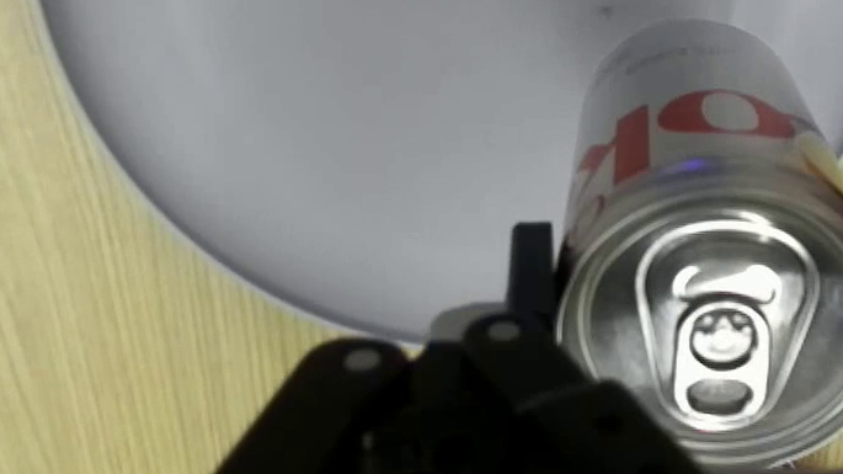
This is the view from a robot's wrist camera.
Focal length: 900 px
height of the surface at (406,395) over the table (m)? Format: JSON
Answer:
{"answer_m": 0.191}
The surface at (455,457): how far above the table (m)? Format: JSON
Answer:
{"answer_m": 0.192}
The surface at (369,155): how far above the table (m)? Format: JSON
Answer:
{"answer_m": 0.000}
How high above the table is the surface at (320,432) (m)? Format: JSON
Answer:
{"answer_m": 0.204}
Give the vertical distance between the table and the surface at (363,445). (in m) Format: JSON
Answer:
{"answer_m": 0.200}
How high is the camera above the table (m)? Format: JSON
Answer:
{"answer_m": 0.286}
